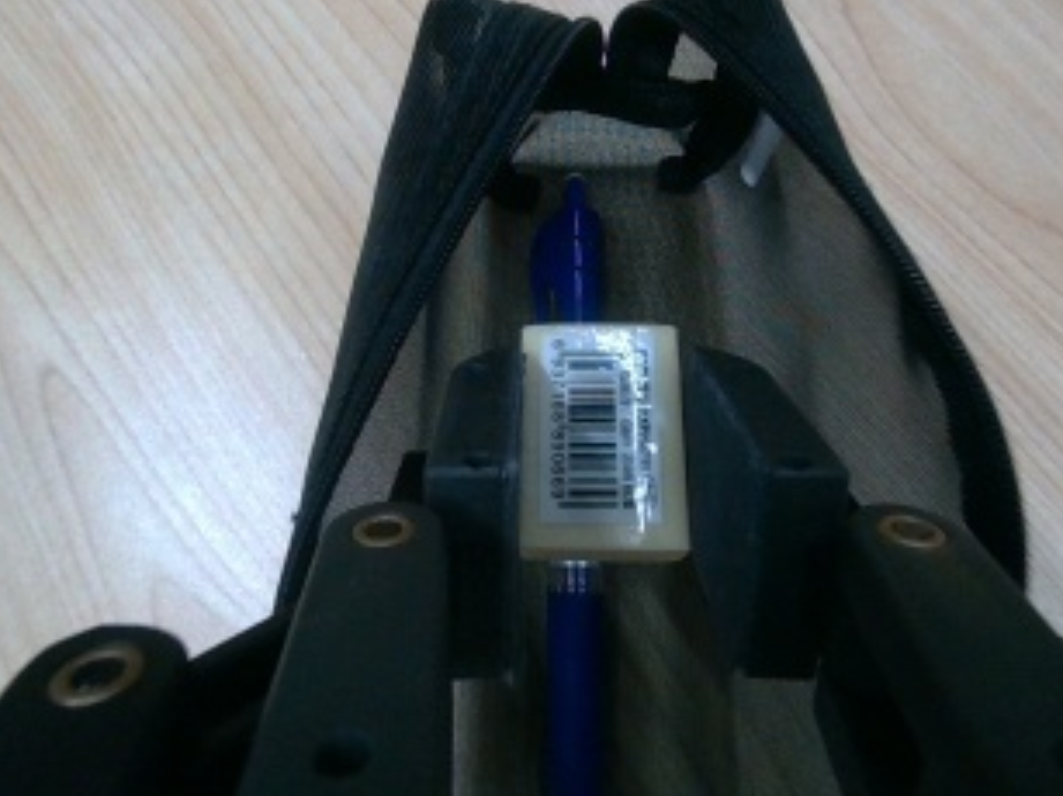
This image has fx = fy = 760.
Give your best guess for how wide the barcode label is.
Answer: 0.6 in
